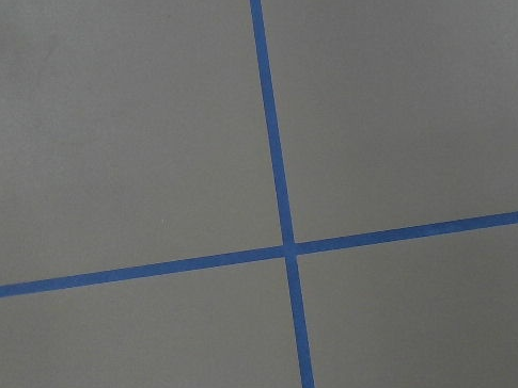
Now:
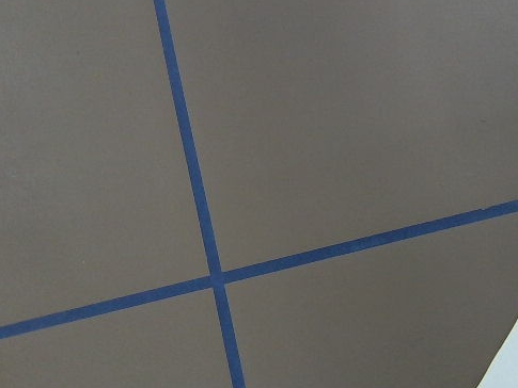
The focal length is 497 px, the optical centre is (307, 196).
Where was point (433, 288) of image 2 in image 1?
[506, 279]
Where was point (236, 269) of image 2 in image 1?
[309, 241]
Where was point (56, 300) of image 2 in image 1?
[134, 254]
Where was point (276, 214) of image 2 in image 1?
[352, 191]
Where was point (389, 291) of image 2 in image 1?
[461, 278]
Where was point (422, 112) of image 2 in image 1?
[510, 101]
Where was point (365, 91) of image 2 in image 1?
[453, 75]
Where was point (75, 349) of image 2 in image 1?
[149, 303]
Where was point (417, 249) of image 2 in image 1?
[492, 240]
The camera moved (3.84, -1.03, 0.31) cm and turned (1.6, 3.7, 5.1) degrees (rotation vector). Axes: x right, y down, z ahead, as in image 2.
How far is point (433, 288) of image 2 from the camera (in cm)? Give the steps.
Match in image 1: (506, 279)
Lens distortion: small
Without the rotation = (506, 279) rotated by (-1.6, -3.7, -5.1) degrees = (477, 275)
Shift in x = 477 - 433 = 44 px
Pixels from centre = 477 - 307 = 170 px
Depth = (focal length · move right - pixels from centre · move ahead) / shift = (497 · 3.84 - 170 · 0.31) / 44 = (1908.48 - 52.7) / 44 = 1855.78 / 44 = 42.2 cm
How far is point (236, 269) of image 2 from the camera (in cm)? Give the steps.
Match in image 1: (309, 241)
Lens distortion: small
Without the rotation = (309, 241) rotated by (-1.6, -3.7, -5.1) degrees = (282, 256)
Shift in x = 282 - 236 = 46 px
Pixels from centre = 282 - 307 = -25 px
Depth = (focal length · move right - pixels from centre · move ahead) / shift = (497 · 3.84 - (-25) · 0.31) / 46 = (1908.48 - (-7.75)) / 46 = 1916.23 / 46 = 41.7 cm
